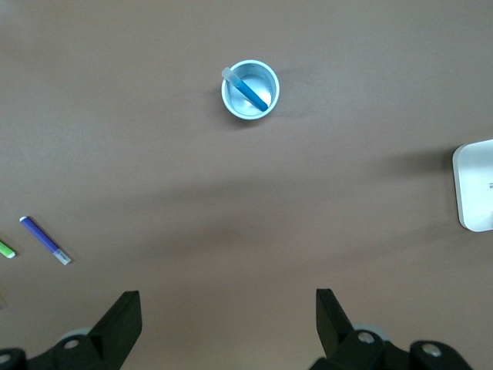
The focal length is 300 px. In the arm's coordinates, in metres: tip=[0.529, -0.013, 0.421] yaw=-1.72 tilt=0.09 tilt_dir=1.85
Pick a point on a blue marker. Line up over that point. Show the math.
Blue marker: pixel (252, 92)
Where the gripper would land: (258, 183)
Gap right in the picture ≈ -0.005 m
Gap up in the picture ≈ 0.161 m
Picture right, in the arm's axes = (cos(yaw), sin(yaw)) = (cos(-1.72), sin(-1.72)) = (-0.149, -0.989)
Picture up, in the arm's axes = (-sin(yaw), cos(yaw)) = (0.989, -0.149)
Move = gap right × picture right + gap up × picture up = -0.005 × (-0.149, -0.989) + 0.161 × (0.989, -0.149) = (0.160, -0.019) m
New position = tip + move = (0.529, -0.013) + (0.160, -0.019) = (0.689, -0.032) m
Distance to move = √(0.160² + (-0.019)²) = 0.161 m
Lined up before moving (within 0.02 m)? 0.161 ≥ 0.02, so no
